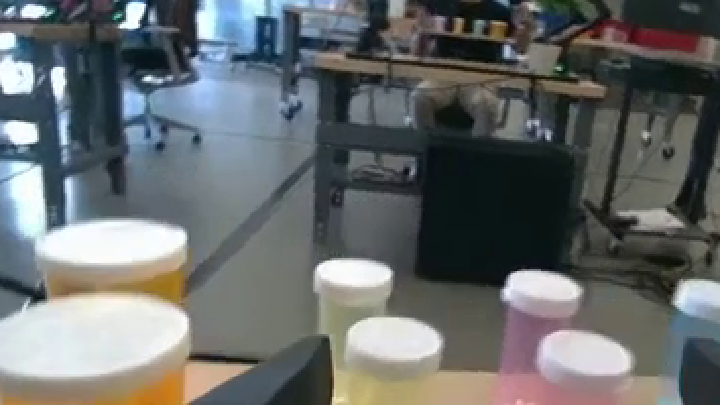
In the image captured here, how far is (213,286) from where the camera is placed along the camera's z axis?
240.8cm

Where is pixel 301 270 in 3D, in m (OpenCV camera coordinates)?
(-0.223, 0.272, 2.576)

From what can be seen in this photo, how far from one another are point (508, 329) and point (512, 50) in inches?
110.45

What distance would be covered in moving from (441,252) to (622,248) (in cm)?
100.9

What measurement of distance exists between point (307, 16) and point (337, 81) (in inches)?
82.77

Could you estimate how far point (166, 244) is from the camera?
0.229m

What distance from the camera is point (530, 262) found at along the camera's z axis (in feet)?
8.291

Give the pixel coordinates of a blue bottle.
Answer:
[689, 331]

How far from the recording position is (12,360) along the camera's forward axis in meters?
0.152

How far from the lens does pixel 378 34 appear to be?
3.007 meters

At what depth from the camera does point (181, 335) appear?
6.59 inches

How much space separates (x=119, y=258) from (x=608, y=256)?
2.953 m

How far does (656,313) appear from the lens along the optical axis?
236.4 centimetres

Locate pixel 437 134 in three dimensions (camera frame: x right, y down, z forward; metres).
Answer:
(0.323, -0.276, 2.627)

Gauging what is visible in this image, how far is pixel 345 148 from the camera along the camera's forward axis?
284.7 cm

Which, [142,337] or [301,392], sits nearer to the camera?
[301,392]

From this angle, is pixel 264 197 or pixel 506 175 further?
pixel 264 197

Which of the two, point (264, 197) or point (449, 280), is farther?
point (264, 197)
